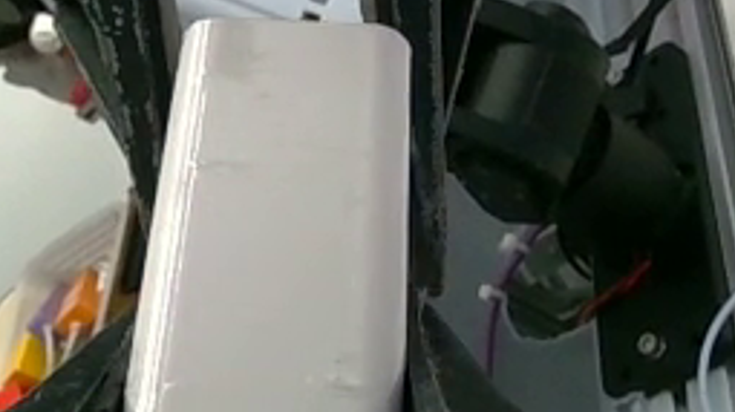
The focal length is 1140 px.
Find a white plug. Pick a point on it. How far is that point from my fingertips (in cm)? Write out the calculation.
Where the fingertips would meet: at (276, 319), depth ≈ 14.9 cm
White plug: at (272, 327), depth ≈ 11.4 cm
Forward = object depth - fingertip depth = 11.4 - 14.9 = -3.5 cm
Right of the fingertips ≈ 0.1 cm
Down from the fingertips ≈ -0.3 cm
Distance = sqrt(forward^2 + right^2 + down^2) = sqrt((-3.5)^2 + 0.1^2 + (-0.3)^2) = 3.5 cm
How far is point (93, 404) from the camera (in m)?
0.104
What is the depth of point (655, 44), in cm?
64.6
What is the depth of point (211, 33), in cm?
13.7
